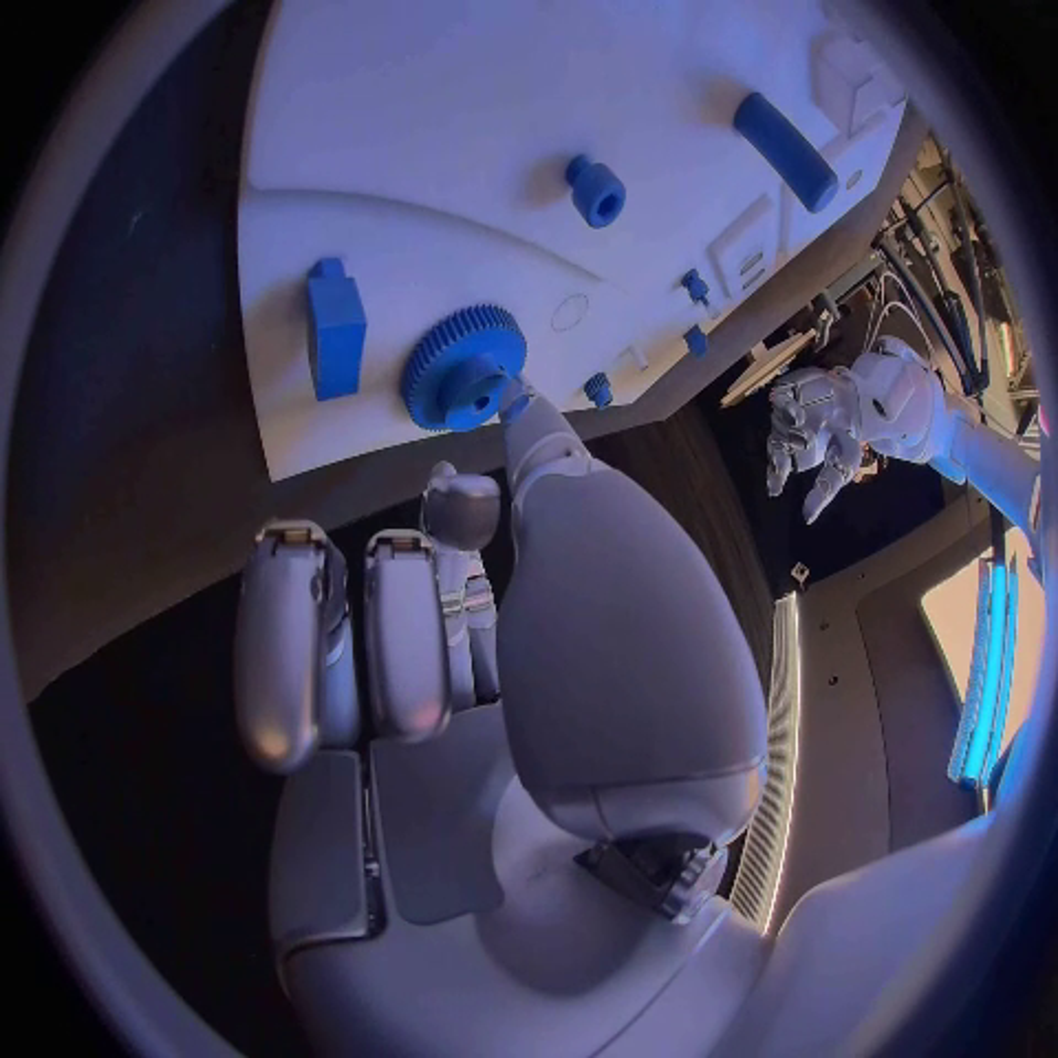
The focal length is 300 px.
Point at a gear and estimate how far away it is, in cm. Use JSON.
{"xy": [463, 366], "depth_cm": 11.2}
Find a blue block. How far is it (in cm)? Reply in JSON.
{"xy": [336, 329], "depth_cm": 5.4}
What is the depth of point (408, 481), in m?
0.219
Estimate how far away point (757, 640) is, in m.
1.531
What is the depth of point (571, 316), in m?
0.142
